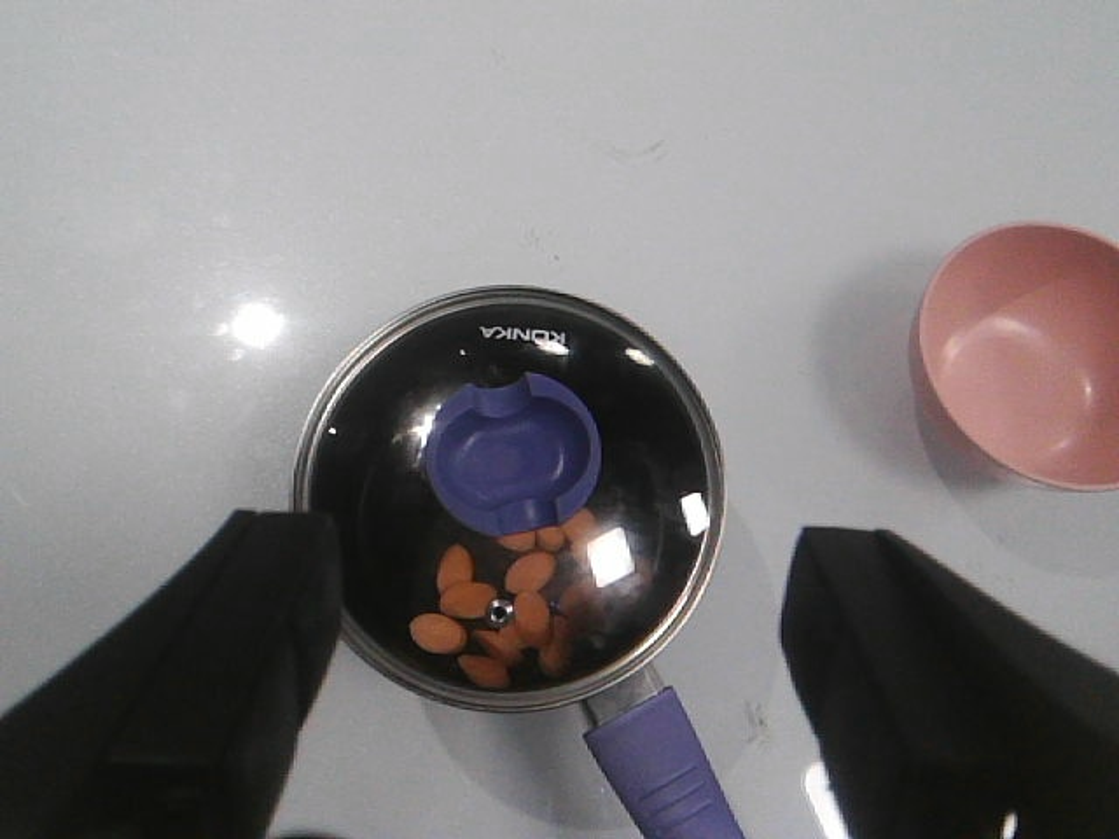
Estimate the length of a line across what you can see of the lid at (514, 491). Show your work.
Real size ≈ 17.0 cm
Edges: (440, 298), (590, 690)
Size in pixels = √((590 − 440)² + (690 − 298)²) = 420 px
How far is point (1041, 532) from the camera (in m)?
0.43
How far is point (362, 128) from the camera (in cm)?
49.3
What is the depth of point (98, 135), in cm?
48.3
